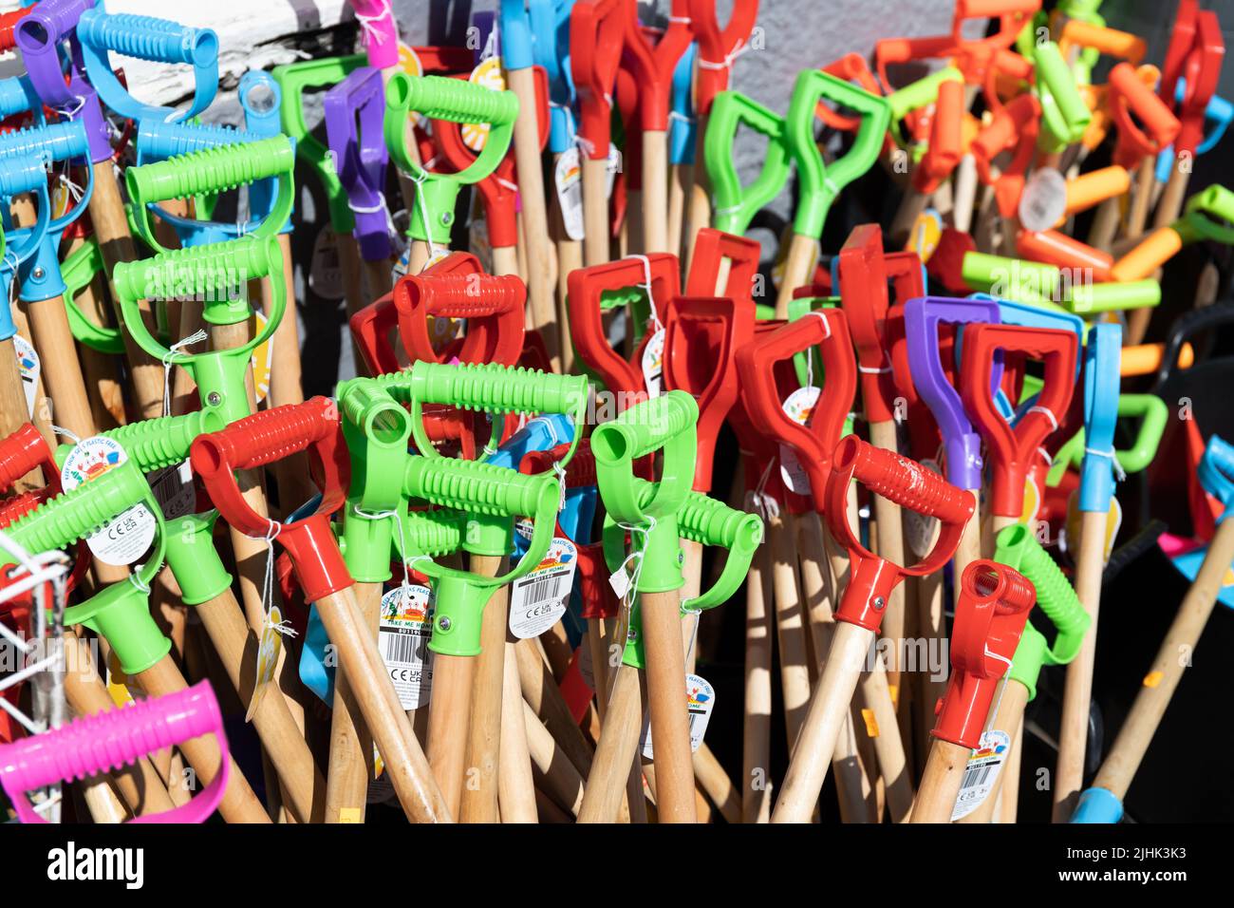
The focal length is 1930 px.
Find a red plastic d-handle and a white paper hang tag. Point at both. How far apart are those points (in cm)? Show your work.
Red plastic d-handle: at (271, 448), depth ≈ 93.6 cm
White paper hang tag: at (126, 522), depth ≈ 92.4 cm
Difference across the image ≈ 7.6 cm
Depth difference = 93.6 - 92.4 = 1.2 cm
Distance = √(difference across the image² + depth difference²) = √(7.6² + 1.2²) = 7.7 cm
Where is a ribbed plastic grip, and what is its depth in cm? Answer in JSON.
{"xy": [492, 388], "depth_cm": 95.3}
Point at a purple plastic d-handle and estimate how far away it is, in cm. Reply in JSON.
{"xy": [362, 153], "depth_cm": 121.9}
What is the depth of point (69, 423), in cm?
109.8
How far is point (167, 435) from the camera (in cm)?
94.9
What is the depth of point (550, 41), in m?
1.332
